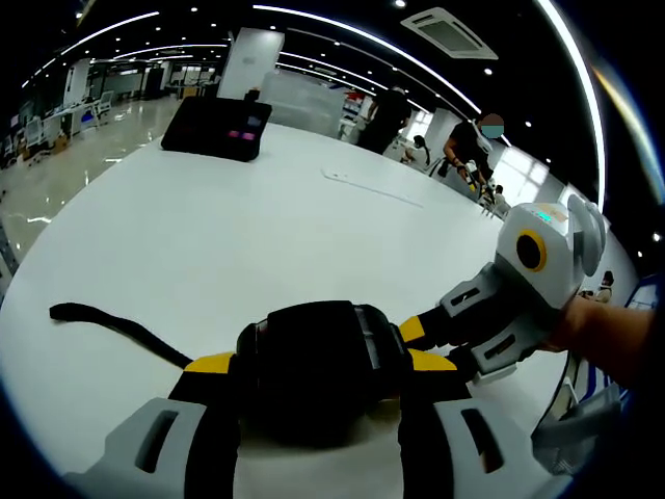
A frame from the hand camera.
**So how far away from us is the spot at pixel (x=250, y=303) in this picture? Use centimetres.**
18.1 centimetres

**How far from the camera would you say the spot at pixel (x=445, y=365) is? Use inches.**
3.3 inches

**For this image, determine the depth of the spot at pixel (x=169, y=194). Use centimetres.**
25.6 centimetres

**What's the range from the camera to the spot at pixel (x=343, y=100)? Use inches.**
40.5 inches

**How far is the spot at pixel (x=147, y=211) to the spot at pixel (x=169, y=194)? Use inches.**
2.0 inches

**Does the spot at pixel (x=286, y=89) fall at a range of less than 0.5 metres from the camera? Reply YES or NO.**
NO

